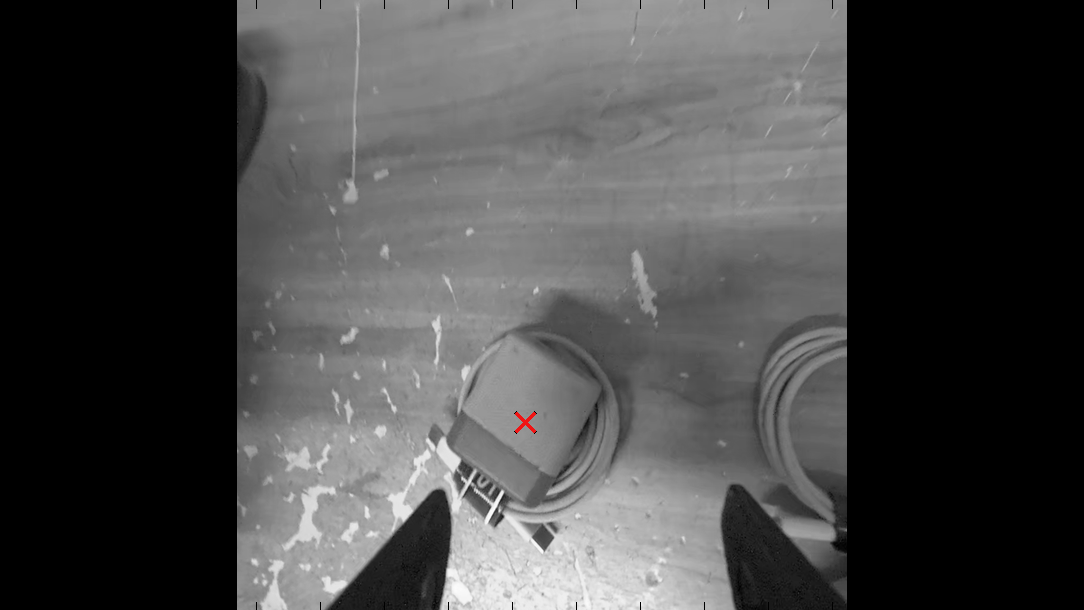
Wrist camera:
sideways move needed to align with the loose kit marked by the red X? Maybe 0.024 meters to the left.
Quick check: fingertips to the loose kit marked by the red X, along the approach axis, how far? Around 0.043 meters to go.
